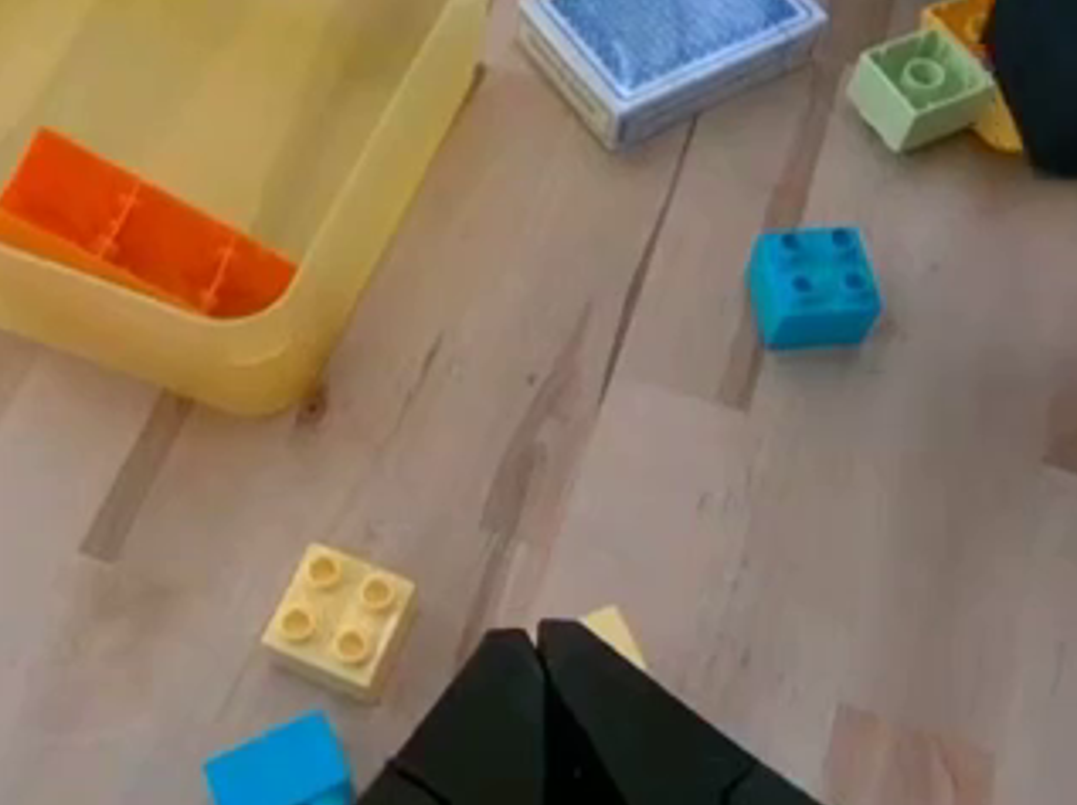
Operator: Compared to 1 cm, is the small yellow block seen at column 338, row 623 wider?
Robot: yes
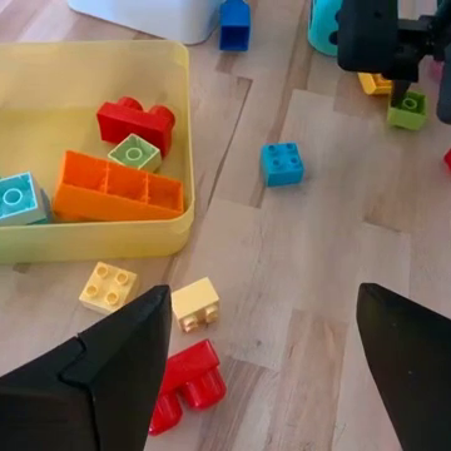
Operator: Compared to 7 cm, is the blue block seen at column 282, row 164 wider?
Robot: no
